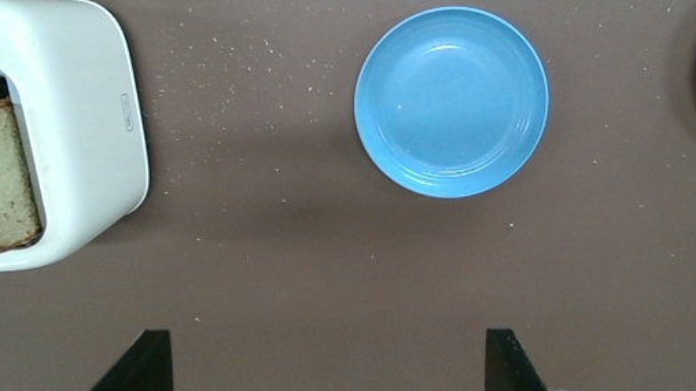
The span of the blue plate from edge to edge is 19.6cm.
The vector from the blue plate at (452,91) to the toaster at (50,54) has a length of 36.7cm.
